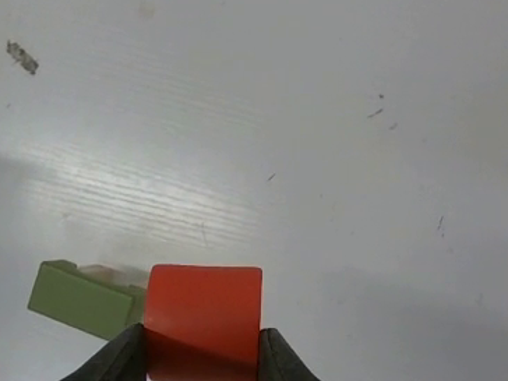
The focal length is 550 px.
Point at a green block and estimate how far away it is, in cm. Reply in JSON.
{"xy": [91, 306], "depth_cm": 30.9}
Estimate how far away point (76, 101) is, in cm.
39.7
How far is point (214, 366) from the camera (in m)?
0.153
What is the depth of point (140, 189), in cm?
39.3
